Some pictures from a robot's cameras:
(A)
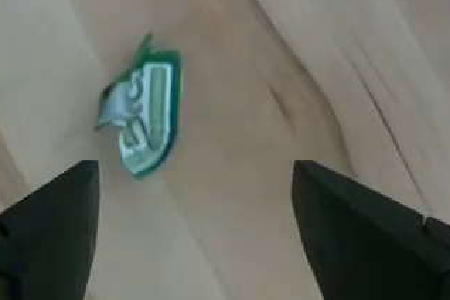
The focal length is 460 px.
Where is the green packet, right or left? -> left
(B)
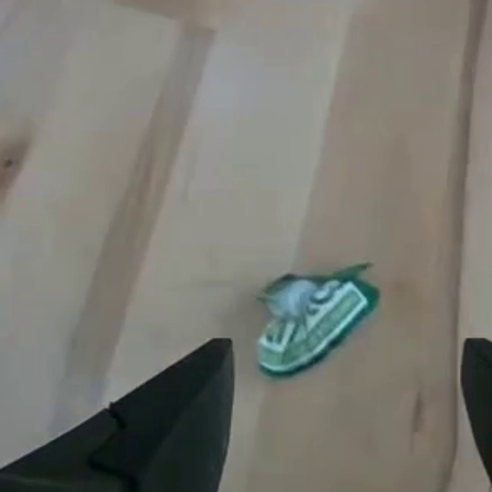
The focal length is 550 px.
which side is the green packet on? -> right
